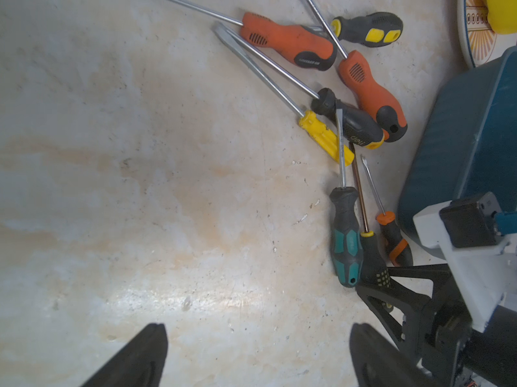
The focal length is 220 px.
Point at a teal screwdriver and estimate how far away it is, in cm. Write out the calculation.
Location: (347, 253)
Opposite edges: (336, 109), (349, 287)
Size in pixels = sqrt((349 - 336)^2 + (287 - 109)^2) = 178 px
Actual size: about 16.3 cm
Depth = focal length * actual size / size in pixels = 220 * 16.3 / 178 = 20.1 cm
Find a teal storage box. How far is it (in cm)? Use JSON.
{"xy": [464, 148], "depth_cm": 23.5}
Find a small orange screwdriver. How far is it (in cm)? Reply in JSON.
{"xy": [379, 103], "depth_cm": 21.6}
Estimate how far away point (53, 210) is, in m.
0.130
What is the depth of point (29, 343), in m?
0.131
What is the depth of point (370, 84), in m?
0.212
